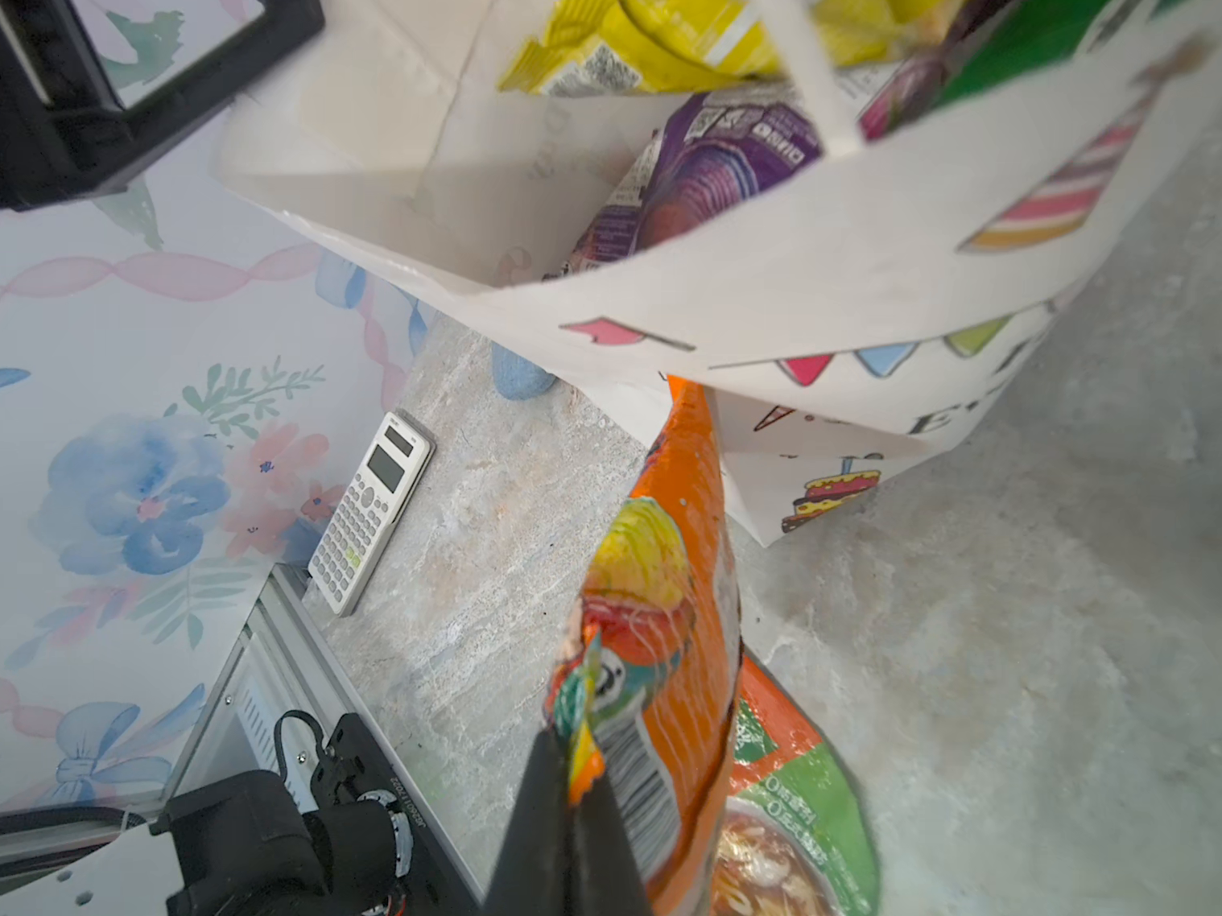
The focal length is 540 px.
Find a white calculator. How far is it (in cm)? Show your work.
Pixel: (392, 467)
Opposite edges: (325, 596), (413, 424)
Span in pixels = sqrt((413 - 325)**2 + (596 - 424)**2) = 193 px
Actual span ~ 16.8 cm
Depth = focal length * actual span / span in pixels = 540 * 16.8 / 193 = 47.0 cm
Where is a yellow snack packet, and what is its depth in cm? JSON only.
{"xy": [644, 31], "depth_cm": 15.5}
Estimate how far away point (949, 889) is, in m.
0.222
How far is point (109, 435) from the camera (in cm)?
45.0
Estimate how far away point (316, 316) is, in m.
0.531
